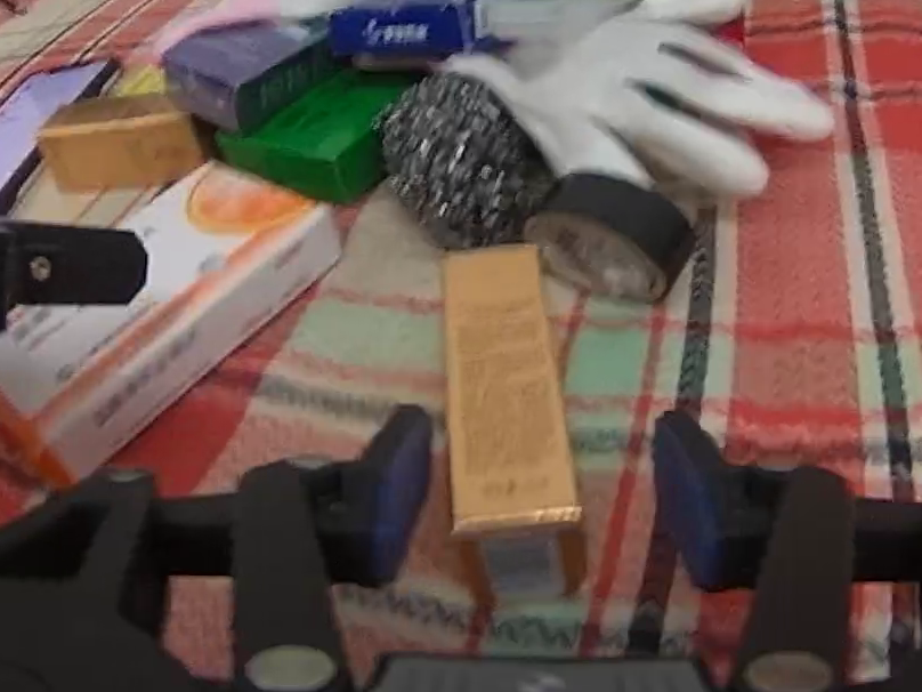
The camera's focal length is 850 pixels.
In a 1x2 grid whose cells are indexed by decreasing x, which cell contains the tape roll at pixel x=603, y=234, column 0 or column 1?
A: column 1
B: column 0
B

If someone accidentally deleted half the image and the tape roll survived, which half went, left or right?
A: left
B: right
A

